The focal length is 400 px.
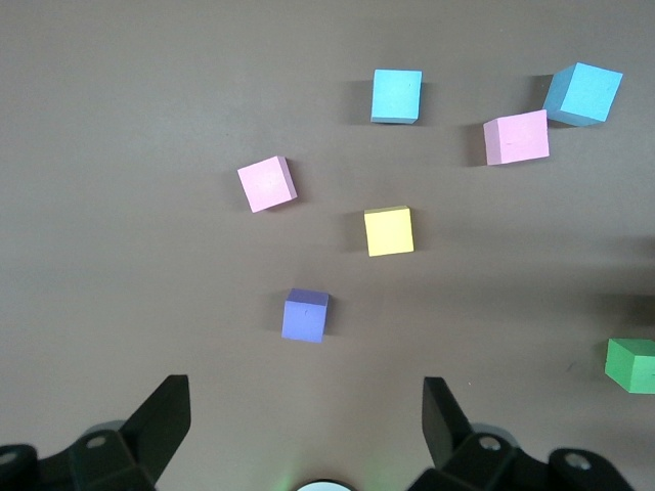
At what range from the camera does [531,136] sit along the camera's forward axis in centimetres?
51.4

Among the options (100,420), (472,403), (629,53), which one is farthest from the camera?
(100,420)

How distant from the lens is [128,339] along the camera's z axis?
67.6 centimetres

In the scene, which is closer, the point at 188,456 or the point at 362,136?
the point at 362,136

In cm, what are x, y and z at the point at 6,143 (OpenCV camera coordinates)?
(-51.3, -16.8, 62.3)

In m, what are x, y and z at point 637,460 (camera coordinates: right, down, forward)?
(0.510, 0.351, 0.657)

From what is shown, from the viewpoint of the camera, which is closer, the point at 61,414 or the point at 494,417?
the point at 494,417

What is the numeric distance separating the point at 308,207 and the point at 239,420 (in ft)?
1.300

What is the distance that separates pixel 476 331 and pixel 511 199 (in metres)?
0.214

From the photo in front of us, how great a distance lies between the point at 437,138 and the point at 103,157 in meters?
0.514

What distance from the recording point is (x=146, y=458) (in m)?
0.120

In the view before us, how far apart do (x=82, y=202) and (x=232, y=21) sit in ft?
1.205

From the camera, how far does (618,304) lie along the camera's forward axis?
1.998 feet

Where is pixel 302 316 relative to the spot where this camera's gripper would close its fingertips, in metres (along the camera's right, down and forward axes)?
(-0.031, 0.036, 0.420)

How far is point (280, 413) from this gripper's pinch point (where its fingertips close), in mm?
573

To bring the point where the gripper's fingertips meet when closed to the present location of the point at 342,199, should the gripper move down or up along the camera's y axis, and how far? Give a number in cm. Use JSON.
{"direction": "up", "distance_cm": 13.9}

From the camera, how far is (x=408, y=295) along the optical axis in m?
0.629

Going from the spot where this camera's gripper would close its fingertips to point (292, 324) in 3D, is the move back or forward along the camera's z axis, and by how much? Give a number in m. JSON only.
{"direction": "forward", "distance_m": 0.423}

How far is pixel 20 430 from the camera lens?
726 millimetres

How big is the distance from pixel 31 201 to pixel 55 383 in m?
0.324

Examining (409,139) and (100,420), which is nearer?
(409,139)

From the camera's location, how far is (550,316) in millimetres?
620

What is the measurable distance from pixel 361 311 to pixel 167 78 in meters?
0.465

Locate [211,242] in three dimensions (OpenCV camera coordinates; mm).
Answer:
(-191, -11, 634)

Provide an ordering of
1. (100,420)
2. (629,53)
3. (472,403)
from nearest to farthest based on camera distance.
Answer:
(629,53) < (472,403) < (100,420)

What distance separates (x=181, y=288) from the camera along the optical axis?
65.2cm

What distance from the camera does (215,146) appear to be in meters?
0.605
